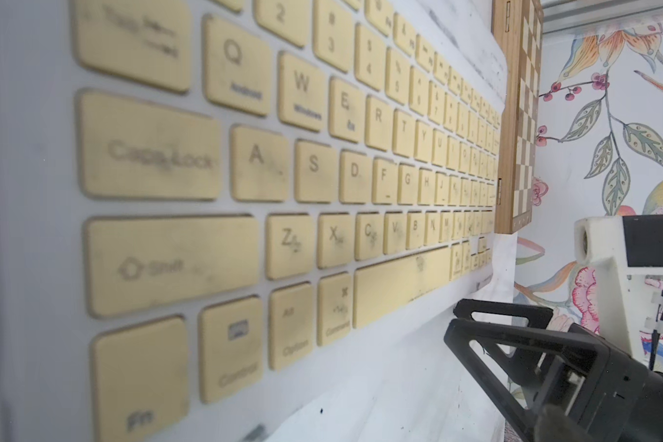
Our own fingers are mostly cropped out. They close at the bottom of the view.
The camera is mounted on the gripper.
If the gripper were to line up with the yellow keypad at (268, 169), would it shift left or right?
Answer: left
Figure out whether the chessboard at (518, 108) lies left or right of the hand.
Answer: right
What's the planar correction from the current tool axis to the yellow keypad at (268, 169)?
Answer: left: 0.023 m / up: 0.070 m
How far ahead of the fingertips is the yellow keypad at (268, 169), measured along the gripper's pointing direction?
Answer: about 0.005 m
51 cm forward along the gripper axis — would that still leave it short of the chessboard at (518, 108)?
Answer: no
